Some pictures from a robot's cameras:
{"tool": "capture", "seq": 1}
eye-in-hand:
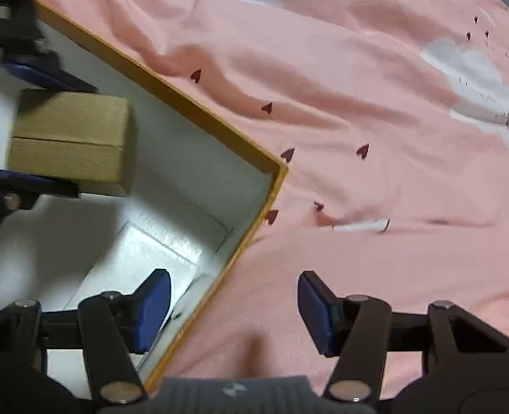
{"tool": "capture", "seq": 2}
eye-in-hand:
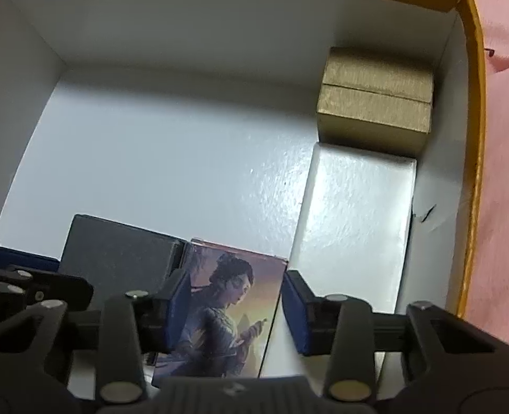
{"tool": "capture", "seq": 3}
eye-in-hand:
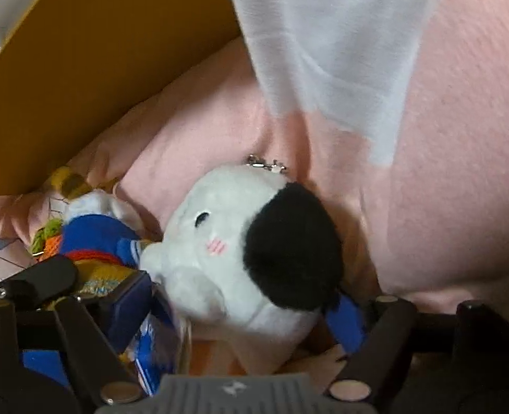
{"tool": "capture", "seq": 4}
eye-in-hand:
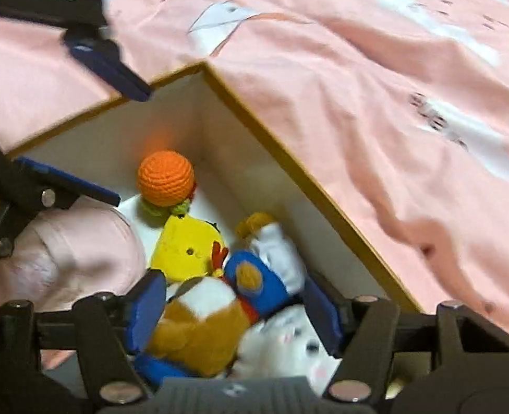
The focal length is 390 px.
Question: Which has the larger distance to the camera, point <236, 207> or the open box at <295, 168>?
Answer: point <236, 207>

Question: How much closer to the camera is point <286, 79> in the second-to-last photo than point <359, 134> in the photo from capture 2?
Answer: 4.7 cm

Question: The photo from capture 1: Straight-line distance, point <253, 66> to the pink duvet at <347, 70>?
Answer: 9.7 cm

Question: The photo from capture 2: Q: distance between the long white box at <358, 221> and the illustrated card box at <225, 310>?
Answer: 8.3 cm

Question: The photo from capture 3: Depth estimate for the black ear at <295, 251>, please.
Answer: 11.5 cm

